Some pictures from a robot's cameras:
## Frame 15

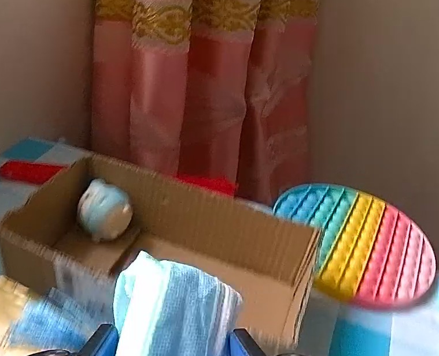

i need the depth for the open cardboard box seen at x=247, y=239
370 millimetres
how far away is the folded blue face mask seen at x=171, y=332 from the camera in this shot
119 millimetres
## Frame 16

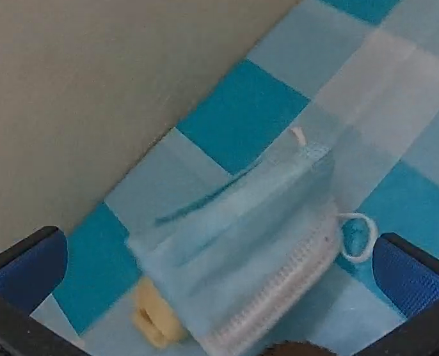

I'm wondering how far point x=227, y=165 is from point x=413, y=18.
131 millimetres
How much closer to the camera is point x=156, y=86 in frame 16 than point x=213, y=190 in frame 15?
231 millimetres
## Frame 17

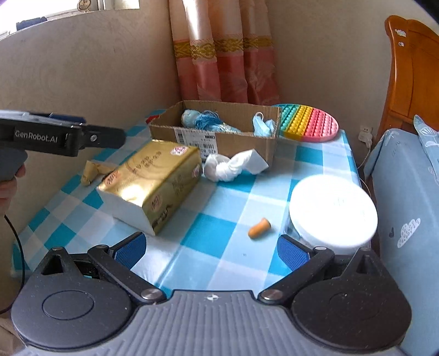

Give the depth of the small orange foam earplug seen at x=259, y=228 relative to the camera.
236 millimetres
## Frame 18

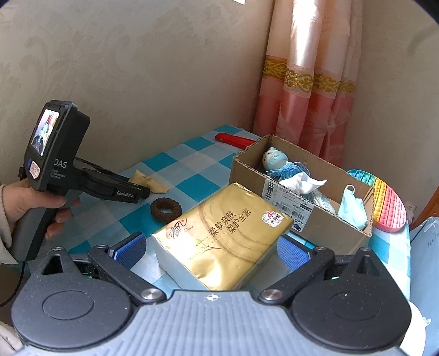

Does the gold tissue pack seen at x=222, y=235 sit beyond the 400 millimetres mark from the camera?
No
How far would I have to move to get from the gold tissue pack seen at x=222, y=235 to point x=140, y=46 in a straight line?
311 millimetres
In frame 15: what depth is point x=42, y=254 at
273 millimetres
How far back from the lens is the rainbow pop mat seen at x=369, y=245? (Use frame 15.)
442 millimetres
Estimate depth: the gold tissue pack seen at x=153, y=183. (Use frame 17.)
241 millimetres
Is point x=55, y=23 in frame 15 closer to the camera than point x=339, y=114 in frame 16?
No
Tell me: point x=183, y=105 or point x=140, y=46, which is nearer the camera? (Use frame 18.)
Point x=140, y=46
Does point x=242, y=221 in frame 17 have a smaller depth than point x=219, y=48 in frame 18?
Yes
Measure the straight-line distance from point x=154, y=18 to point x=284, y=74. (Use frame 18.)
415 millimetres
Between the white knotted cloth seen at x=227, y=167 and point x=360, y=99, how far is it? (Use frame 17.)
1052 millimetres
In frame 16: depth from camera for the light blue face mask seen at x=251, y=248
167 millimetres
